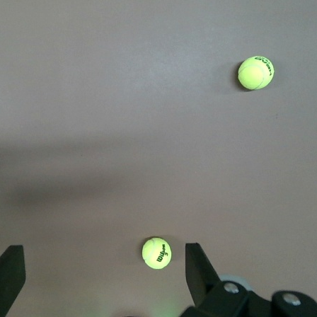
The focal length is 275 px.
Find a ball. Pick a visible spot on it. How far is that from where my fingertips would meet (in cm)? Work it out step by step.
Where the fingertips would meet: pixel (105, 248), depth ≈ 16.4 cm
Ball: pixel (156, 252), depth ≈ 62.0 cm
Forward = object depth - fingertip depth = 62.0 - 16.4 = 45.6 cm
Right of the fingertips ≈ 8.7 cm
Down from the fingertips ≈ 17.6 cm
Straight-line distance = √(forward² + right² + down²) = √(45.6² + 8.7² + 17.6²) = 49.6 cm
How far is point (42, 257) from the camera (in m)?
0.694
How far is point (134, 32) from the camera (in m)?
0.586
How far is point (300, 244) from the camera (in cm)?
66.1
